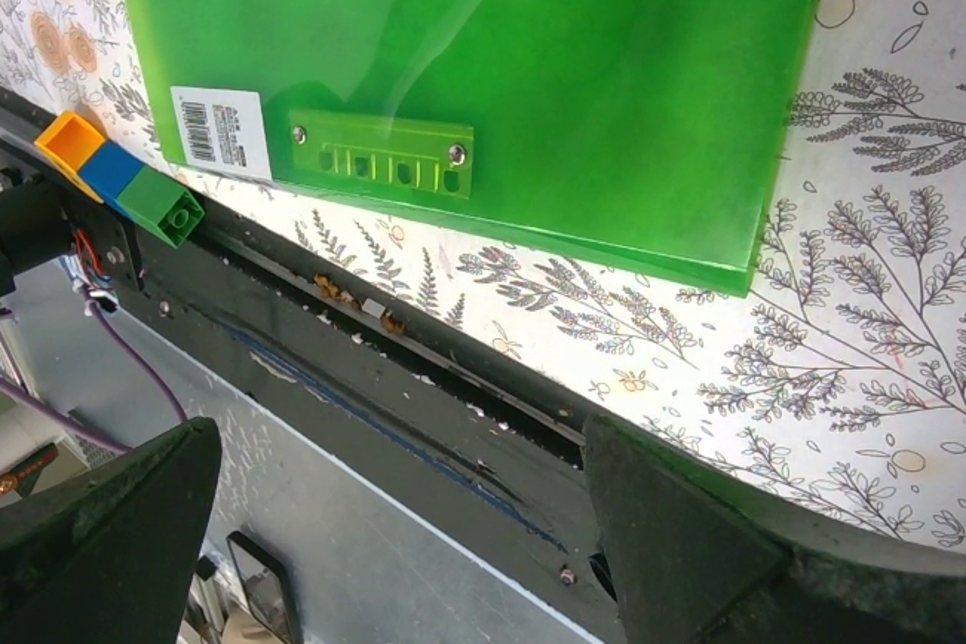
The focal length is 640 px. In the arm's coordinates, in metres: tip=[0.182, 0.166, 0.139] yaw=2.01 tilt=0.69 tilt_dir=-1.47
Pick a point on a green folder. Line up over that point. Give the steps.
Green folder: at (543, 116)
Going straight down, the gripper lands at: (626, 220)
Offset right in the picture ~ -0.038 m
Offset up in the picture ~ 0.029 m
Picture right, in the arm's axes = (cos(yaw), sin(yaw)) = (cos(2.01), sin(2.01)) = (-0.425, 0.905)
Picture up, in the arm's axes = (-sin(yaw), cos(yaw)) = (-0.905, -0.425)
Move = offset right * picture right + offset up * picture up = -0.038 * (-0.425, 0.905) + 0.029 * (-0.905, -0.425) = (-0.010, -0.047) m
Target = tip + move = (0.182, 0.166) + (-0.010, -0.047) = (0.172, 0.119) m
Distance to move = sqrt((-0.010)**2 + (-0.047)**2) = 0.048 m
Already lined up (within 0.02 m)? 0.048 >= 0.02, so no
